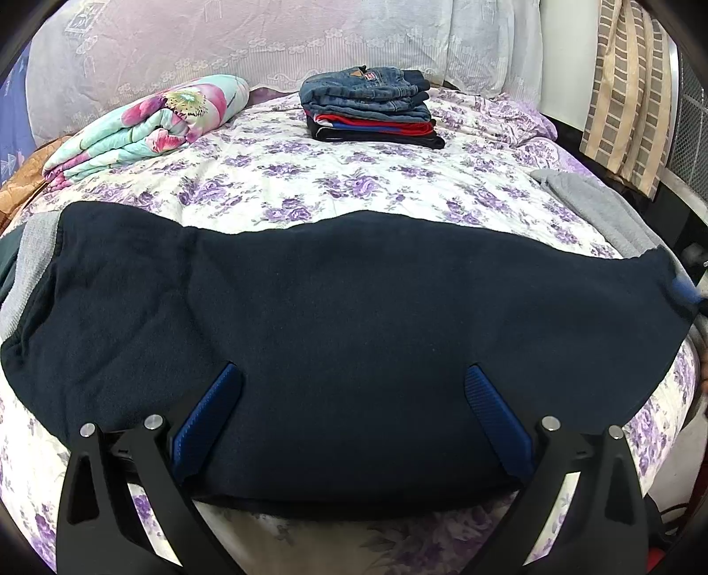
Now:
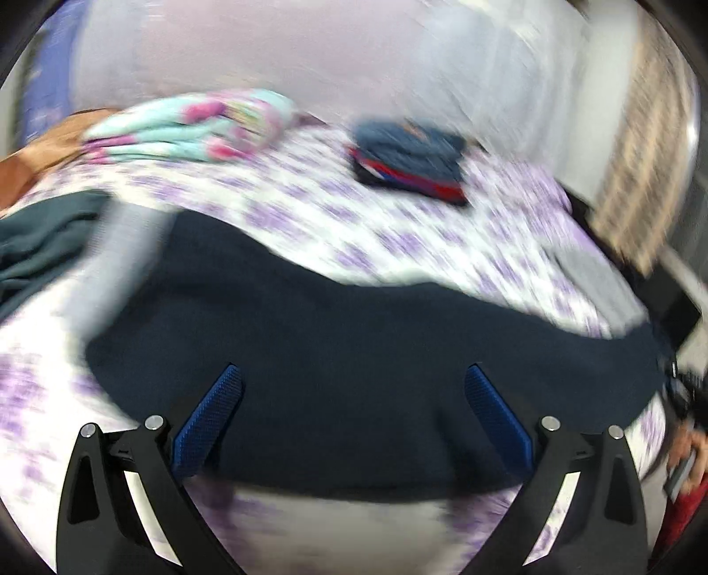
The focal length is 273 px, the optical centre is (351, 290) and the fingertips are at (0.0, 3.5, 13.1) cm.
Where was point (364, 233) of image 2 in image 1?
[311, 185]
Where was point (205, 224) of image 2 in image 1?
[91, 210]
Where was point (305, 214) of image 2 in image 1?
[246, 180]
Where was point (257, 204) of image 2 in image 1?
[195, 181]
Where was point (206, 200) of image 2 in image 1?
[143, 191]
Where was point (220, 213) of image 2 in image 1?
[152, 200]
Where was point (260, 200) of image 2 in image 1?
[199, 177]
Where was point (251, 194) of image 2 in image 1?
[190, 174]
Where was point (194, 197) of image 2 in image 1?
[133, 191]
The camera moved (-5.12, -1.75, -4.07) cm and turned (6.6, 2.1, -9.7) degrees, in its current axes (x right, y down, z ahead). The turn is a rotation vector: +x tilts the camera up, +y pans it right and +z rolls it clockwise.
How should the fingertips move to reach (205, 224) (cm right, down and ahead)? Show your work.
In image 1: (91, 210)
Lens distortion: too large to triangulate
Depth by eye ≈ 14.1 cm
Right of the camera ≈ -8.6 cm
Down from the camera ≈ -3.9 cm
Offset = (right, down, depth) - fingertips = (-8.6, -3.9, 14.1) - (0.0, 3.5, 13.1) = (-8.6, -7.4, 1.0) cm
Between the fingers? no
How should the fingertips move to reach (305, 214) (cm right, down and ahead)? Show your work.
In image 1: (246, 180)
Lens distortion: too large to triangulate
Depth by eye ≈ 31.7 cm
Right of the camera ≈ -5.5 cm
Down from the camera ≈ -9.3 cm
Offset = (right, down, depth) - fingertips = (-5.5, -9.3, 31.7) - (0.0, 3.5, 13.1) = (-5.5, -12.8, 18.6) cm
Between the fingers? no
